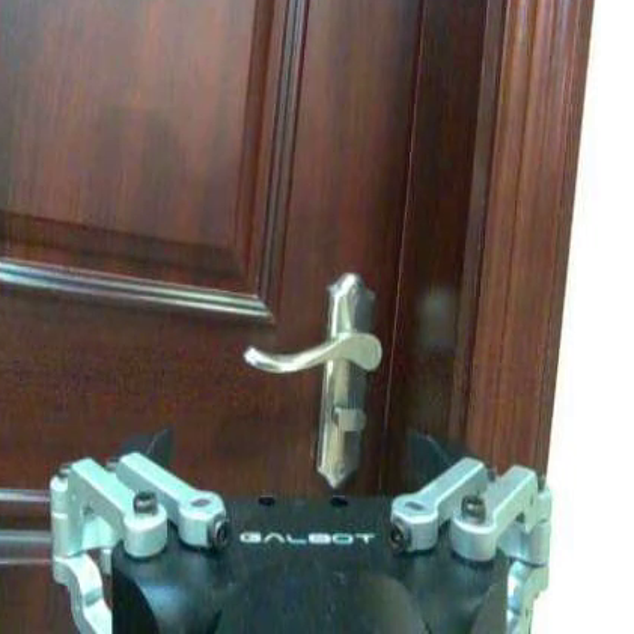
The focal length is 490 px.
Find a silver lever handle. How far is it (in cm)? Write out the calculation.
Position in the image: (359, 348)
Endpoints: (244, 355), (381, 350)
Apparent span = √((381 − 244)² + (355 − 350)²) = 137 px
Real span ≈ 12.0 cm
Distance = focal length × real span / apparent span = 490 × 12.0 / 137 = 42.9 cm
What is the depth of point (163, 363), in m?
0.429
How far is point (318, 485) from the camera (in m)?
0.462
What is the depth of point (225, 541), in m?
0.122
